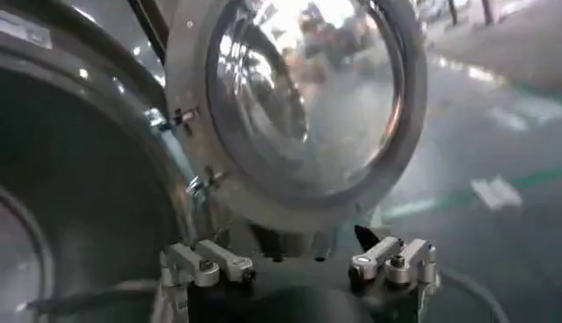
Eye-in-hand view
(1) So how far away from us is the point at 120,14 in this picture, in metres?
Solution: 0.457 metres
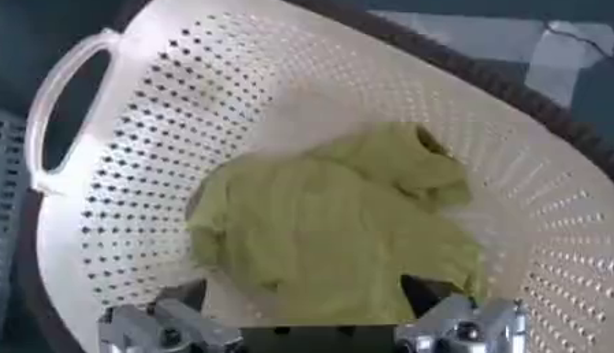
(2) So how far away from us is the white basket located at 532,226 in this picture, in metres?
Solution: 0.377 metres
